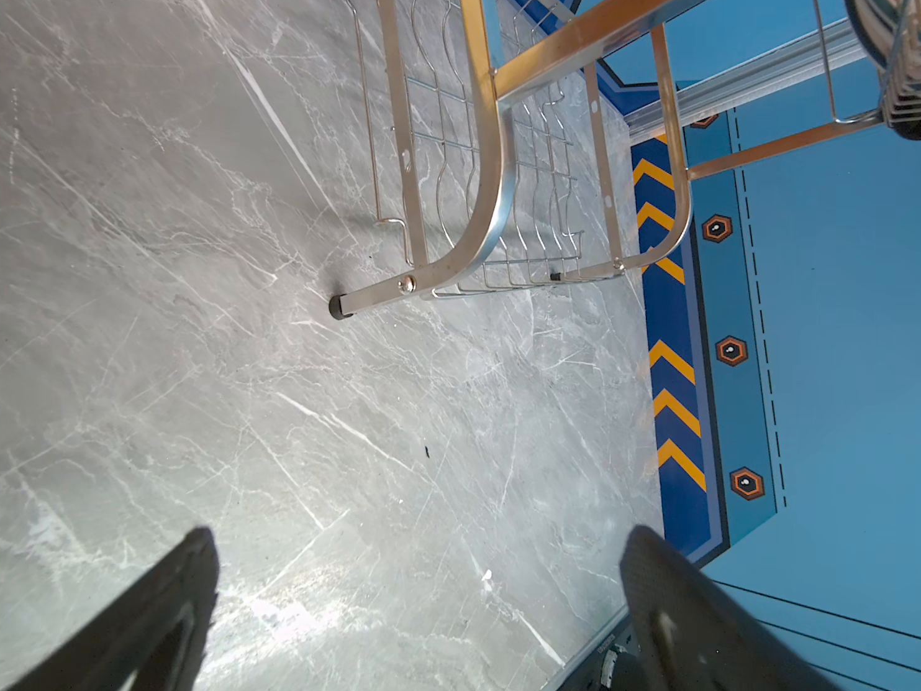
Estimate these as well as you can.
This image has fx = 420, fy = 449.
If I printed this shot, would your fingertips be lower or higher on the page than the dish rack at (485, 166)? lower
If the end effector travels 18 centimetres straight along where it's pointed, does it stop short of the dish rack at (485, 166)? no
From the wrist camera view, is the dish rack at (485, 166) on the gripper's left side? no
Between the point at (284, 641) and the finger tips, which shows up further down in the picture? the point at (284, 641)
